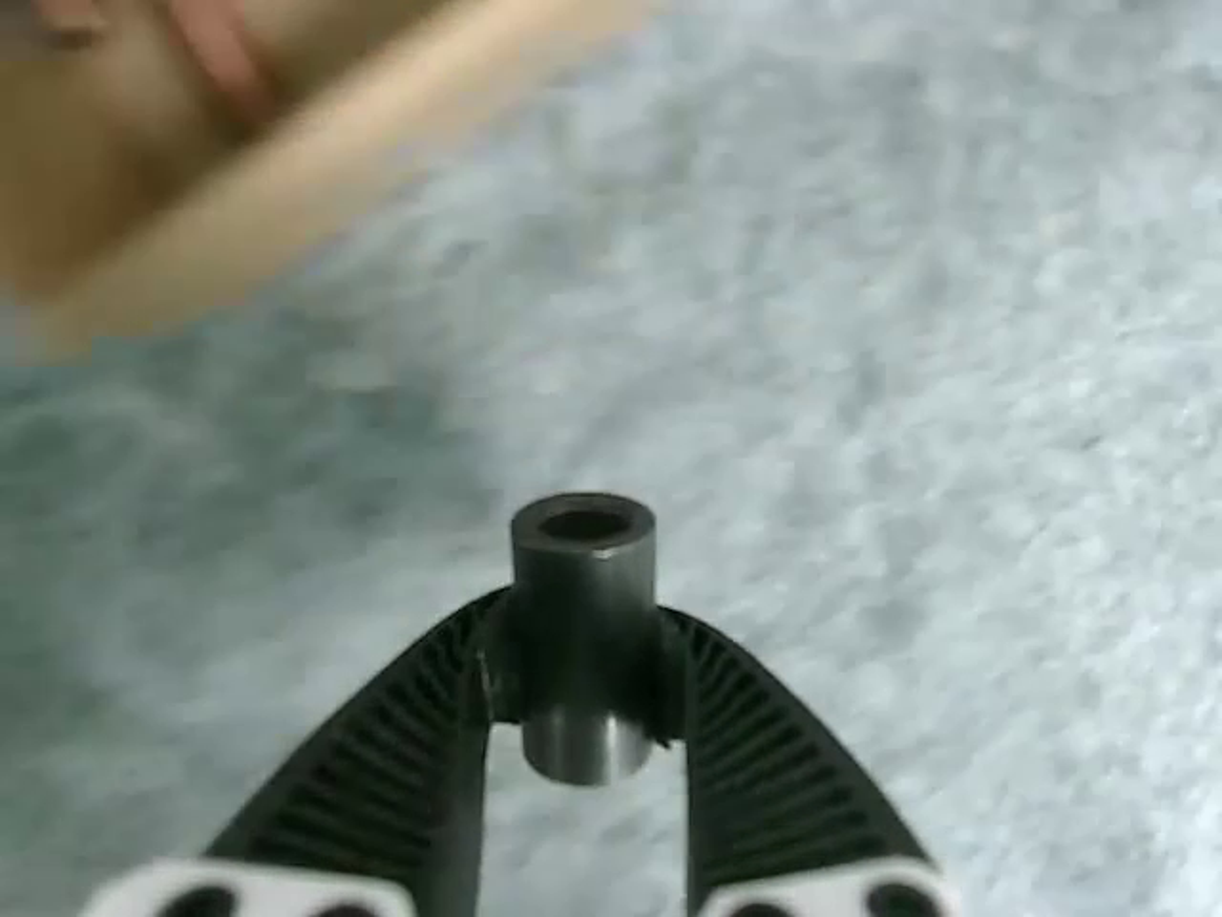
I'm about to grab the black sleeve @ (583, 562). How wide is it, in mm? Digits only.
22
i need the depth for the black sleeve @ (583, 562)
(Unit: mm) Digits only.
107
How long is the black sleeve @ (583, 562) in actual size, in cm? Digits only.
3.9
